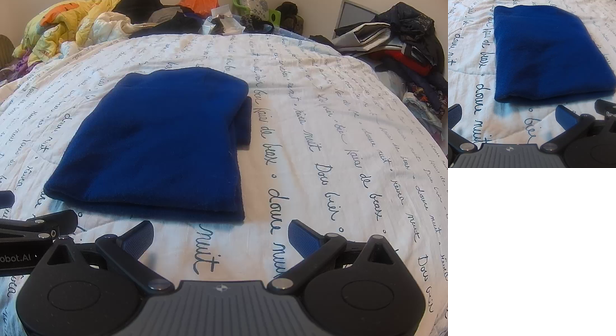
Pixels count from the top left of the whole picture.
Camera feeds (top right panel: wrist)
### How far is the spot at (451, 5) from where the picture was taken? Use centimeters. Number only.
35.6

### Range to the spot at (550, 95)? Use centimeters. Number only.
19.6

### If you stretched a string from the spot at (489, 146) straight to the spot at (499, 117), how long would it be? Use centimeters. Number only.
11.8

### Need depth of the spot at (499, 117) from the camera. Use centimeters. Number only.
17.7

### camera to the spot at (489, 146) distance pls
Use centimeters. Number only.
6.2

